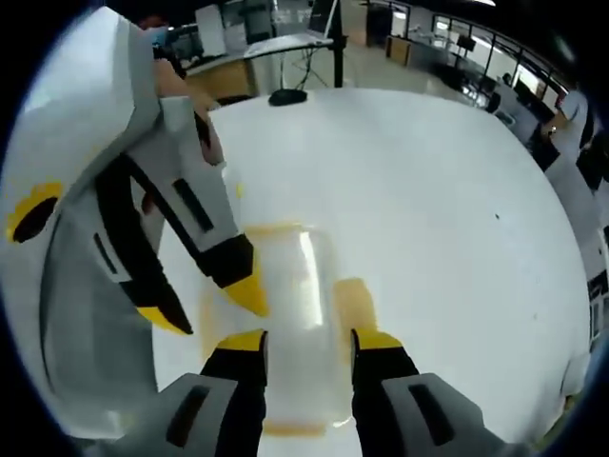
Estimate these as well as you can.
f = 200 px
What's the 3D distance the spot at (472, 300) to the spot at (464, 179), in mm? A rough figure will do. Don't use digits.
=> two hundred thirty-six millimetres
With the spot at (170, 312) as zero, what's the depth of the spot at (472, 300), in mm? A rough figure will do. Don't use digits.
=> eighty-nine millimetres
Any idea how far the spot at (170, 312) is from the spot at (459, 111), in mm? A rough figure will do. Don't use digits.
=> eight hundred seventy millimetres
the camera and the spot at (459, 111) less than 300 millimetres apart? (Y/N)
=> N
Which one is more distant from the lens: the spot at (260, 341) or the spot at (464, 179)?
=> the spot at (464, 179)
